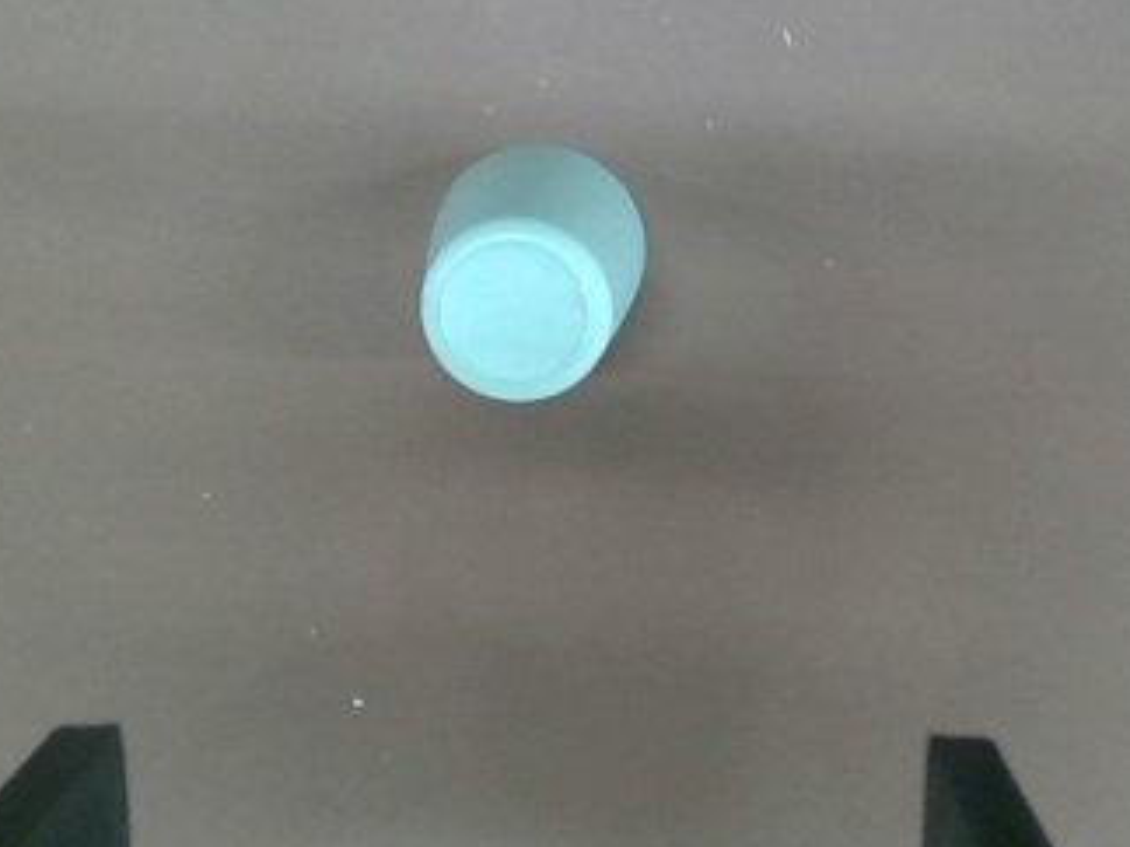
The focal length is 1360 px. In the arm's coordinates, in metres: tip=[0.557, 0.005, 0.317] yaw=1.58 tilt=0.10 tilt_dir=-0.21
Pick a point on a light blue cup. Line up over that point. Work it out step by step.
Light blue cup: at (537, 232)
Going straight down, the gripper lands at: (600, 303)
Offset right in the picture: about -0.018 m
Offset up in the picture: about 0.021 m
Picture right, in the arm's axes = (cos(yaw), sin(yaw)) = (cos(1.58), sin(1.58)) = (-0.009, 1.000)
Picture up, in the arm's axes = (-sin(yaw), cos(yaw)) = (-1.000, -0.009)
Move = offset right * picture right + offset up * picture up = -0.018 * (-0.009, 1.000) + 0.021 * (-1.000, -0.009) = (-0.021, -0.018) m
Target = tip + move = (0.557, 0.005) + (-0.021, -0.018) = (0.536, -0.013) m
Distance to move = sqrt((-0.021)^2 + (-0.018)^2) = 0.028 m
Already lined up (within 0.02 m)? 0.028 >= 0.02, so no
